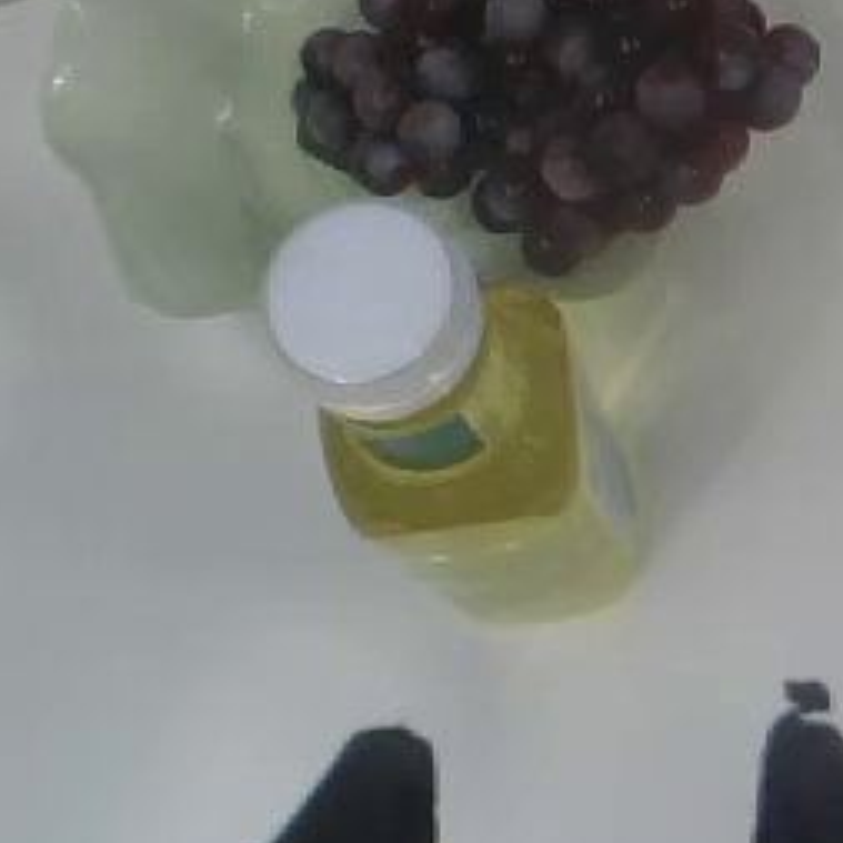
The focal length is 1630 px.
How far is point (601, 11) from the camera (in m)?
0.47
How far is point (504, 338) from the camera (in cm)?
35.7
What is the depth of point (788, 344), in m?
0.51
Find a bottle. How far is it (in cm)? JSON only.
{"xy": [474, 461], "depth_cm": 36.1}
